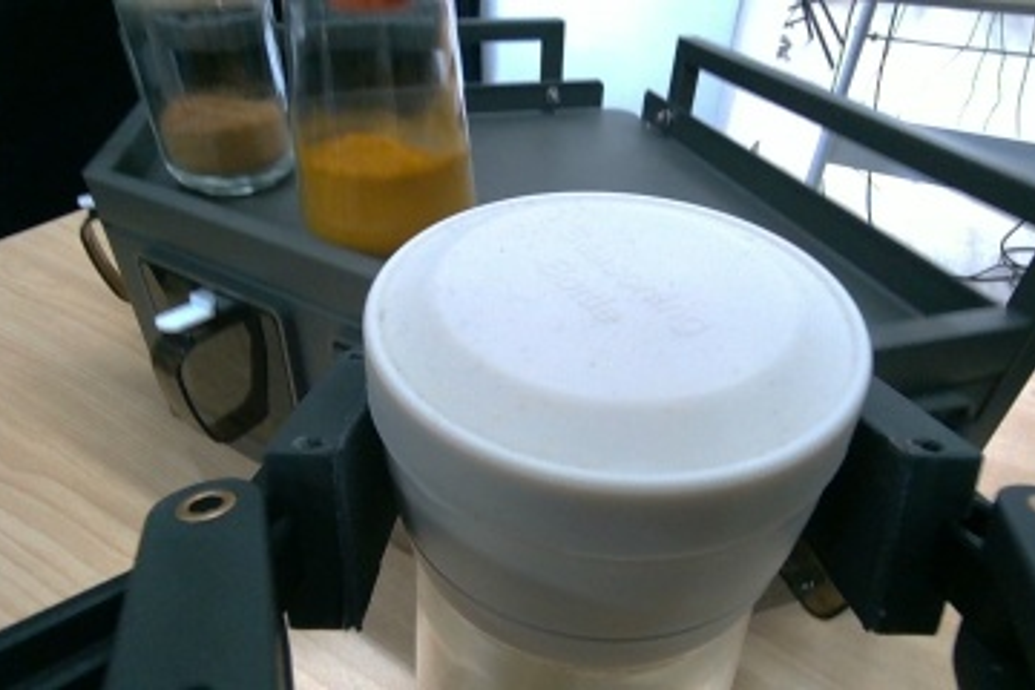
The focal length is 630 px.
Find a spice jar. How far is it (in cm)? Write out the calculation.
Position in the image: (378, 99)
Edge pixels: (294, 131), (463, 116)
Size in pixels = √((463 − 294)² + (131 − 116)²) = 170 px
Real size ≈ 5.7 cm
Depth = focal length × real size / size in pixels = 630 × 5.7 / 170 = 21.1 cm
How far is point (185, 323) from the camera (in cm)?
23.2
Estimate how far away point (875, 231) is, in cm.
24.2
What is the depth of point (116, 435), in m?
0.338
